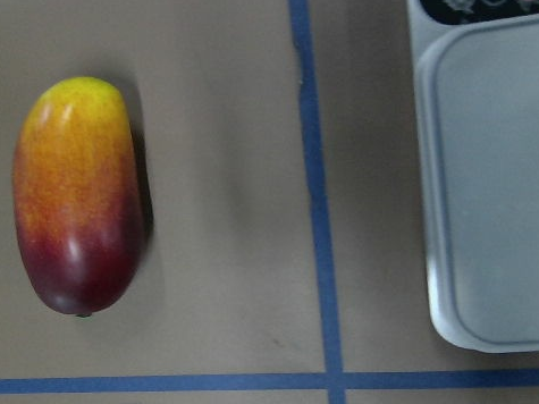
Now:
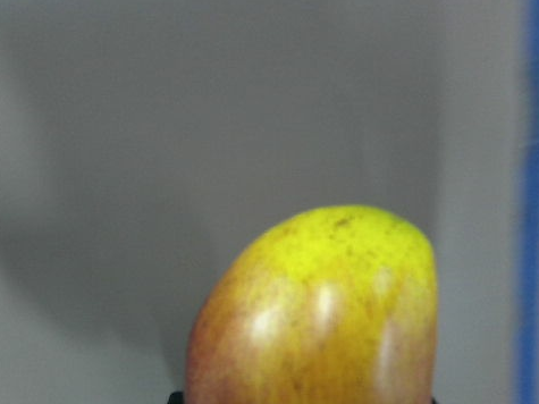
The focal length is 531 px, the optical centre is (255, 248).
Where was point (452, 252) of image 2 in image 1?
[258, 140]
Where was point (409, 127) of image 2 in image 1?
[229, 54]
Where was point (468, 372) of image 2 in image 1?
[272, 233]
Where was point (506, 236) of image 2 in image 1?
[294, 134]
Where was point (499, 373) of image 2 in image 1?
[295, 239]
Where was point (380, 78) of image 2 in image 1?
[213, 23]
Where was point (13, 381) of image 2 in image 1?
out of view
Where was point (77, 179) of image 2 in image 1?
[47, 65]
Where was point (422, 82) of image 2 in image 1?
[237, 27]
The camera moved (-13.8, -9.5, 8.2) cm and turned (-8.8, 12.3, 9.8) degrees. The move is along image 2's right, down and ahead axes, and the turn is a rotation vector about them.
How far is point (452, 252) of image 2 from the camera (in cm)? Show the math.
Same point in image 1: (258, 140)
Lens distortion: small
With the camera's turn undone = (258, 140) rotated by (8.8, -12.3, -9.8) degrees = (113, 59)
Shift in x = 113 − 452 = -339 px
Pixels from centre = 113 − 255 = -142 px
Depth = (focal length × move right − pixels from centre × move ahead) ÷ shift = (531 × (-13.8) − (-142) × 8.2) ÷ (-339) = (-7327.8 − (-1164.4)) ÷ (-339) = -6163.4 ÷ (-339) = 18.2 cm
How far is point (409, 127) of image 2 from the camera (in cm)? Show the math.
Same point in image 1: (229, 54)
Lens distortion: small
With the camera's turn undone = (229, 54) rotated by (8.8, -12.3, -9.8) degrees = (61, -37)
Shift in x = 61 − 409 = -348 px
Pixels from centre = 61 − 255 = -194 px
Depth = (focal length × move right − pixels from centre × move ahead) ÷ shift = (531 × (-13.8) − (-194) × 8.2) ÷ (-348) = (-7327.8 − (-1590.8)) ÷ (-348) = -5737 ÷ (-348) = 16.5 cm
